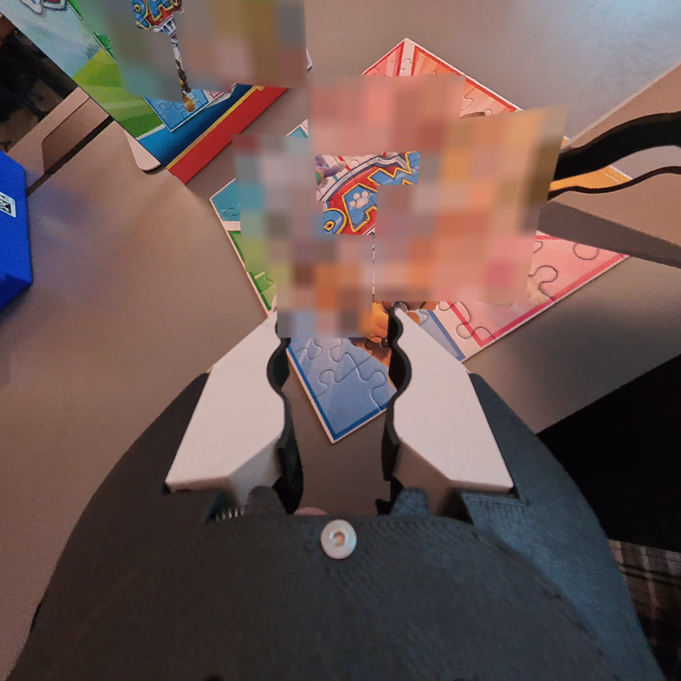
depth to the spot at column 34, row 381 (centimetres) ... 29.7
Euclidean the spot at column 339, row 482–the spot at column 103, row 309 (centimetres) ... 29.6
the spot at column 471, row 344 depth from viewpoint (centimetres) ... 17.0
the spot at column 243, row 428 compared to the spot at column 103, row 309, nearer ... spot at column 243, row 428
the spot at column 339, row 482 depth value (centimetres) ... 17.3
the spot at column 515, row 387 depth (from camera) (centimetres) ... 15.7
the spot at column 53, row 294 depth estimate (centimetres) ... 33.0
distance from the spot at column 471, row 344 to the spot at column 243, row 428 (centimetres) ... 14.3
